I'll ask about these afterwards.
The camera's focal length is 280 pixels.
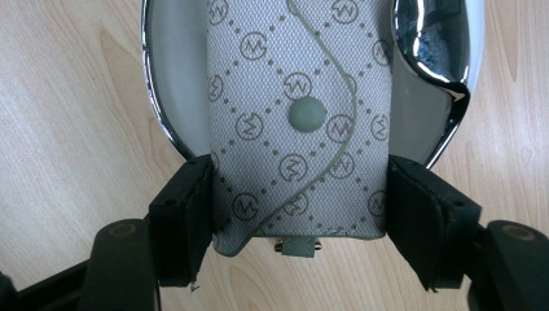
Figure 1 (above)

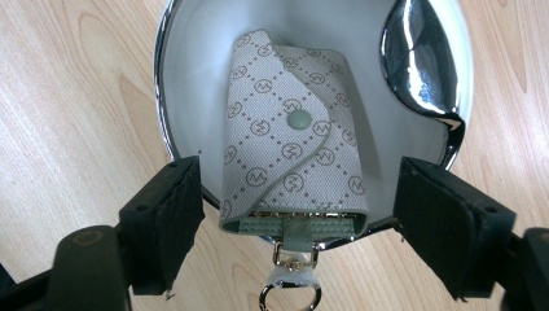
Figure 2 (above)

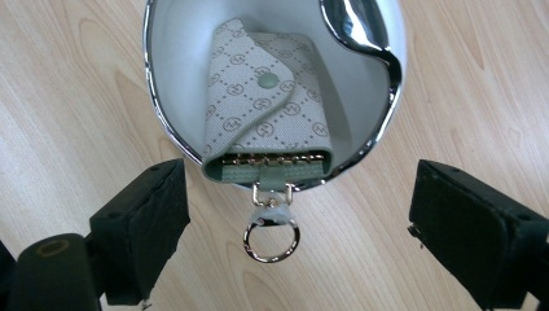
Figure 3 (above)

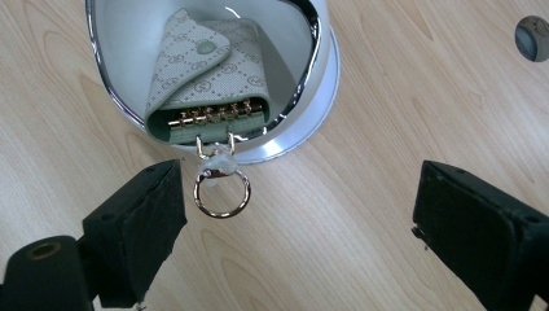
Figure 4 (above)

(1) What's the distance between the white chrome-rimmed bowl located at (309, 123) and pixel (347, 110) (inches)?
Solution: 1.7 inches
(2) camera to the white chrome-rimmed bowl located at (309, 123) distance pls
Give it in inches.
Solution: 9.1 inches
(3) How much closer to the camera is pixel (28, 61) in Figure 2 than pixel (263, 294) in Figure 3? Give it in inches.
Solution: 2.4 inches
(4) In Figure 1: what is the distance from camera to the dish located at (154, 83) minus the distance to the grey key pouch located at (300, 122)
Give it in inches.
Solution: 1.2 inches
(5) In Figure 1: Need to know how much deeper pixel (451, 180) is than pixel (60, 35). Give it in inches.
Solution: 3.2 inches
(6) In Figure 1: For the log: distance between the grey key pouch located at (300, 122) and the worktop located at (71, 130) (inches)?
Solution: 6.4 inches
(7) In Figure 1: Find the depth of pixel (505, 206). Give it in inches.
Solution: 10.4 inches
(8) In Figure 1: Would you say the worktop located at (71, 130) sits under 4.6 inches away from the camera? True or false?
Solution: False
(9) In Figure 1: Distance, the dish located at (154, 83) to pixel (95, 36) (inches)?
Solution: 3.4 inches
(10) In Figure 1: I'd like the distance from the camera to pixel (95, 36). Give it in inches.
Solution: 6.5 inches
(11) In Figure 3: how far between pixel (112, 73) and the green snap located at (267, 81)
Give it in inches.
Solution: 5.2 inches
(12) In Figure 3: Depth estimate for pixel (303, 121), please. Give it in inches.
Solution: 5.4 inches
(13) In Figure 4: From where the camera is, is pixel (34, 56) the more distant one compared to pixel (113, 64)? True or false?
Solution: True
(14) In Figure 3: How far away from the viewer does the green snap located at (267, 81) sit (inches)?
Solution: 5.7 inches
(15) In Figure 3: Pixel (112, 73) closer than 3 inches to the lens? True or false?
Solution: False
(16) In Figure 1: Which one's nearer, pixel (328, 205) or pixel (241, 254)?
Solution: Pixel (328, 205)
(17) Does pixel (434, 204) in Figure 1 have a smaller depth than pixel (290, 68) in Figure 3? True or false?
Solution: True
